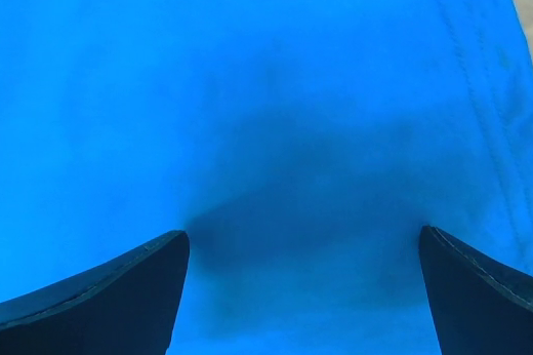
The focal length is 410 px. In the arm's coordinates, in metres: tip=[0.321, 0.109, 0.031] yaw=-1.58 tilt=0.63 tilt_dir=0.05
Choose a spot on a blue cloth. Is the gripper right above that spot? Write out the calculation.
Blue cloth: pixel (320, 96)
Spot straight below the gripper: (303, 232)
Gap right in the image ≈ 0.008 m
Gap up in the image ≈ 0.051 m
Image right, in the arm's axes = (cos(yaw), sin(yaw)) = (cos(-1.58), sin(-1.58)) = (-0.009, -1.000)
Image up, in the arm's axes = (-sin(yaw), cos(yaw)) = (1.000, -0.009)
Move = gap right * image right + gap up * image up = 0.008 * (-0.009, -1.000) + 0.051 * (1.000, -0.009) = (0.051, -0.008) m
Target = tip + move = (0.321, 0.109) + (0.051, -0.008) = (0.372, 0.101) m
Length of the move = sqrt(0.051^2 + (-0.008)^2) = 0.052 m
Lined up (within 0.02 m)? 0.052 >= 0.02, so no
